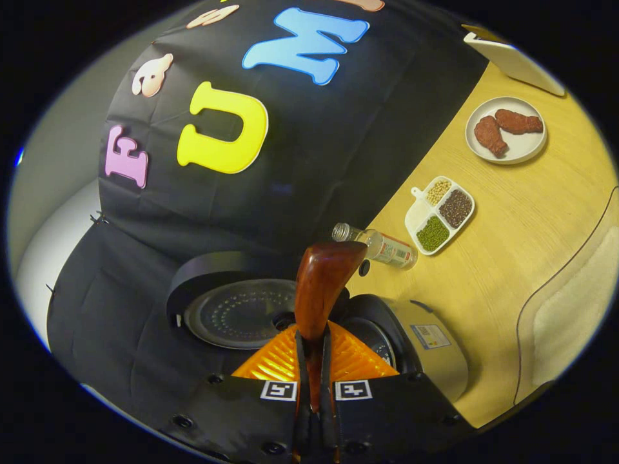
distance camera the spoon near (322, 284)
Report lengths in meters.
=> 0.098 m.
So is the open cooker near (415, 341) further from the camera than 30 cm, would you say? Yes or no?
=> No.
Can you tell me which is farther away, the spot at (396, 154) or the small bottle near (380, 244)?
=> The spot at (396, 154).
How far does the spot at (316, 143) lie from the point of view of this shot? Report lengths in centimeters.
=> 58.7 cm.
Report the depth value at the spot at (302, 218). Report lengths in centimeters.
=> 73.1 cm.
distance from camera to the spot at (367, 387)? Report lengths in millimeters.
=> 57 mm.
